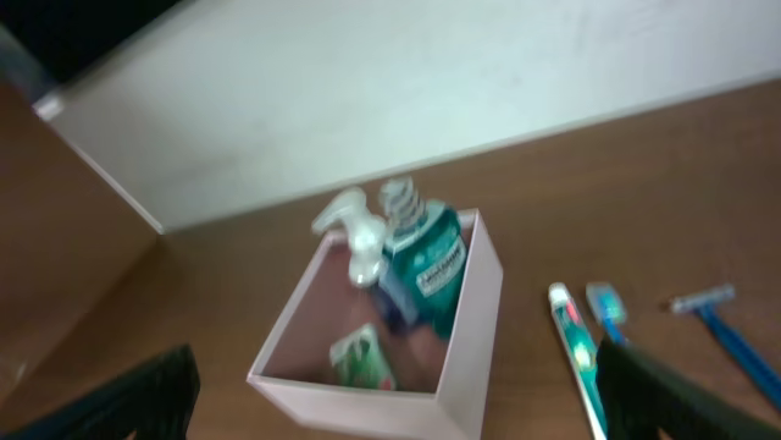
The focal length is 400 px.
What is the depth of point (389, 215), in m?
0.338
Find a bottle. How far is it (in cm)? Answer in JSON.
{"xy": [424, 243], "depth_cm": 34.2}
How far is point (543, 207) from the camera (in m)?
0.489
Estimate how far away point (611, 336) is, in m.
0.328
